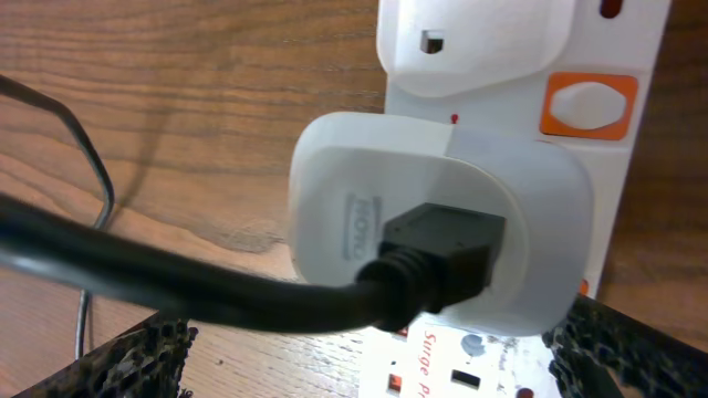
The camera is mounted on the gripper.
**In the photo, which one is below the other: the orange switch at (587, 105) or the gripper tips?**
the gripper tips

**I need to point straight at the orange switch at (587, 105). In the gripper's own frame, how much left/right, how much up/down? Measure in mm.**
58 mm right / 55 mm up

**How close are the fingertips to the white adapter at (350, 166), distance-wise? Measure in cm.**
4.4 cm

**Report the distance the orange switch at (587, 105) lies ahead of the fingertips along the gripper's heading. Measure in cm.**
1.8 cm

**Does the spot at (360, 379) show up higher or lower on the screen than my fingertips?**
lower

